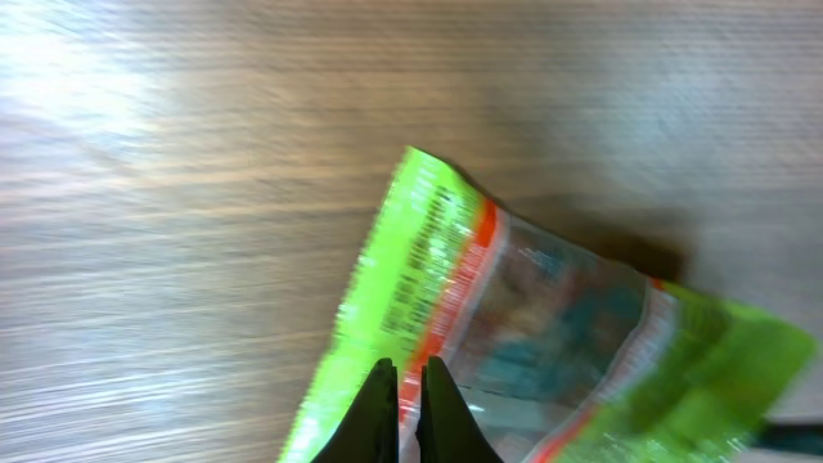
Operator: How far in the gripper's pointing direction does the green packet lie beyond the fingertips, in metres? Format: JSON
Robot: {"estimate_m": 0.046}
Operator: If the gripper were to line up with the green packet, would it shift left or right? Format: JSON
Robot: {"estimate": "right"}
